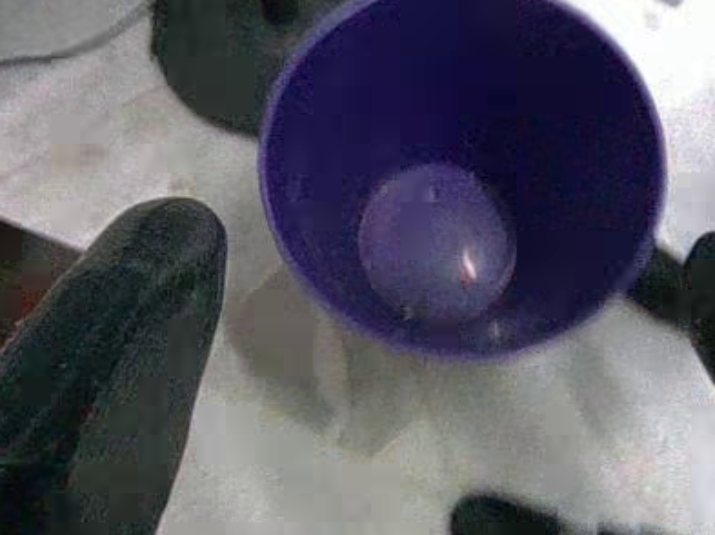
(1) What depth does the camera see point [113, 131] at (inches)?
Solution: 32.2 inches
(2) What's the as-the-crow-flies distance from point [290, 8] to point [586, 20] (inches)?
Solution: 15.3 inches
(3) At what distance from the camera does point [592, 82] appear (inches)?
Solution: 20.7 inches
